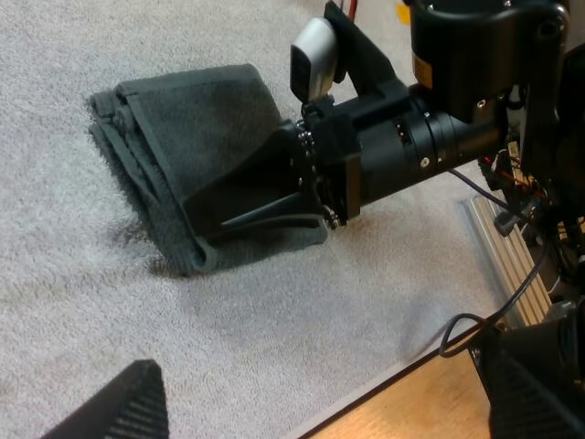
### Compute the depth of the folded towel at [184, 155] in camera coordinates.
40.4 centimeters

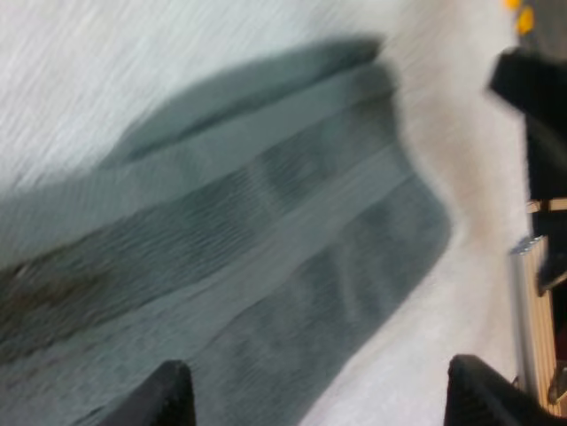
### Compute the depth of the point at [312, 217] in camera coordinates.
28.0 centimeters

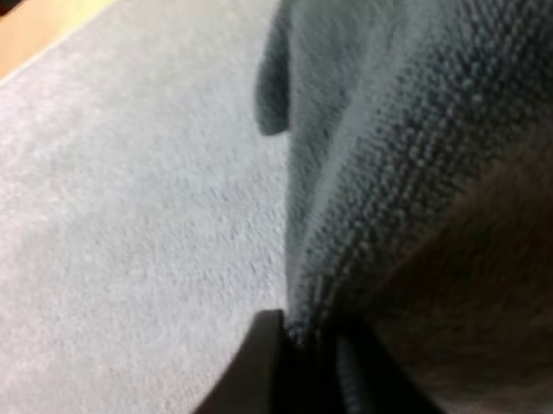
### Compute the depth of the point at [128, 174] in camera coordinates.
36.3 centimeters

